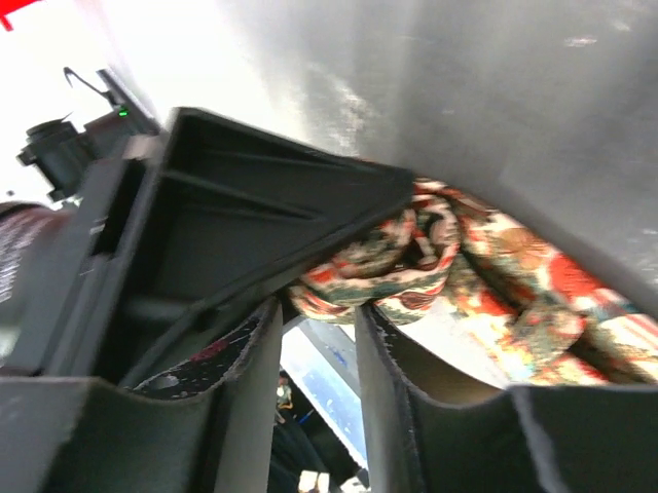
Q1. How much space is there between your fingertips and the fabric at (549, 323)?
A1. 0.075 metres

